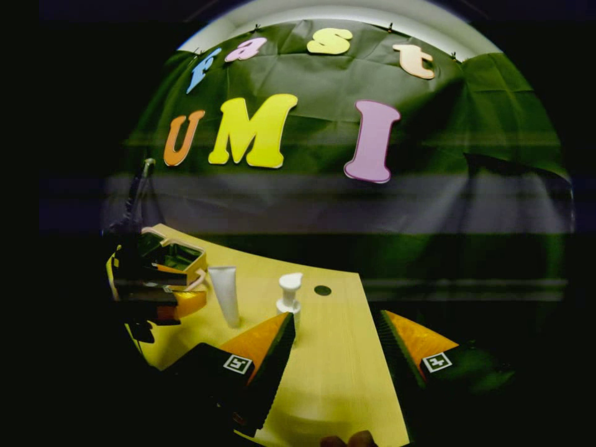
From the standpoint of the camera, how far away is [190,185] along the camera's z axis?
0.874 meters

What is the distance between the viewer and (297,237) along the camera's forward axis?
2.563 feet

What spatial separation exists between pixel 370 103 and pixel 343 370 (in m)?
0.889

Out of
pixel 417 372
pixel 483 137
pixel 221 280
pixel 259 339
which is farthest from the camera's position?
pixel 483 137

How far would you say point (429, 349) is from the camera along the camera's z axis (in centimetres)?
6.7

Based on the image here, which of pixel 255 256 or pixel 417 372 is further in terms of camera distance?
pixel 255 256

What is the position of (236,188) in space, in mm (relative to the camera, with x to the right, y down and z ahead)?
(-248, -161, 780)

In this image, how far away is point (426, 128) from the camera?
23.47 inches

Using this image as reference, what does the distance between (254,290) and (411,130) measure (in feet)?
2.718

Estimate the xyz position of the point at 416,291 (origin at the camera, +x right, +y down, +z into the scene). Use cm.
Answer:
(53.8, 35.0, 77.5)

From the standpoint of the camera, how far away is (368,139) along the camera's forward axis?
61.5 centimetres

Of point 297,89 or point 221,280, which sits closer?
point 221,280

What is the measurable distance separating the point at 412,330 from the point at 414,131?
78.5 centimetres

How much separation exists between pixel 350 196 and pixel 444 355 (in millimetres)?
675

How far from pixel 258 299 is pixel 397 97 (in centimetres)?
91.3

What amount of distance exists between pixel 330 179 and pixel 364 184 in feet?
0.387

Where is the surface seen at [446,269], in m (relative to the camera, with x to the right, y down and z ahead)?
(0.669, 0.227, 0.724)

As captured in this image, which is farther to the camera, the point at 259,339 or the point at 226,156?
the point at 226,156

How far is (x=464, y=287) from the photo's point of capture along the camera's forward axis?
0.693 metres

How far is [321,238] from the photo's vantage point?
2.503 ft

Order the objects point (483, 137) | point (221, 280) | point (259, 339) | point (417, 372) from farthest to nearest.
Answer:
1. point (483, 137)
2. point (221, 280)
3. point (259, 339)
4. point (417, 372)

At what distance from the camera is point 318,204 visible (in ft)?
2.360

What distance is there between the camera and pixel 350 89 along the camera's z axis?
1.920 feet
